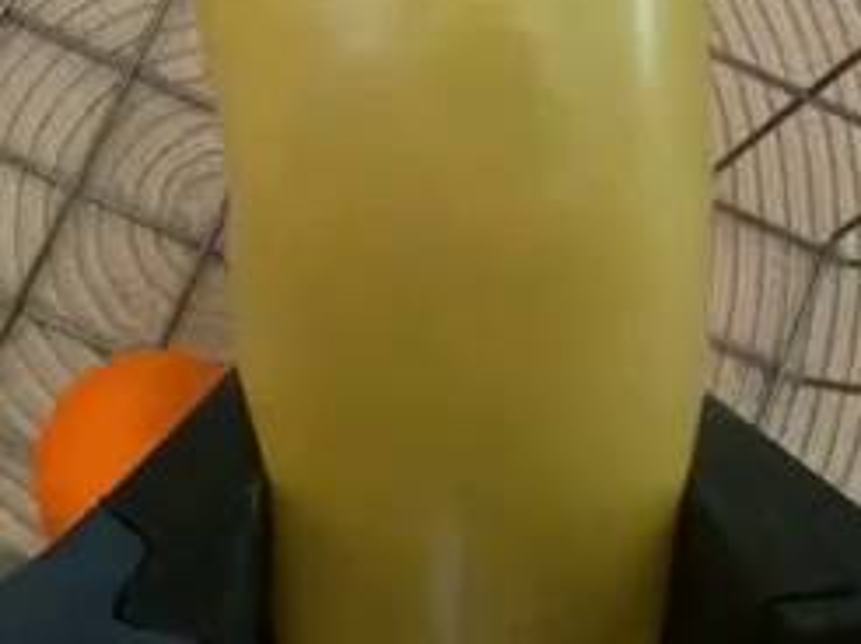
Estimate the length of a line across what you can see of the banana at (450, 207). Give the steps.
Physical size ≈ 3.3 cm
Edges: (232, 226), (713, 186)
Apparent size = sqrt((713 - 232)^2 + (226 - 186)^2) = 483 px
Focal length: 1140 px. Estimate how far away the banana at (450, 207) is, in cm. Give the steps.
Depth = focal length * physical size / apparent size = 1140 * 3.3 / 483 = 7.8 cm
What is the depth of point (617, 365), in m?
0.07
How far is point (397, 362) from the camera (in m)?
0.08
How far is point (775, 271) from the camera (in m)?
0.23
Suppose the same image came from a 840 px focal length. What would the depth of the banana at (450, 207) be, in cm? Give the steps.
Depth = focal length * physical size / apparent size = 840 * 3.3 / 483 = 5.7 cm
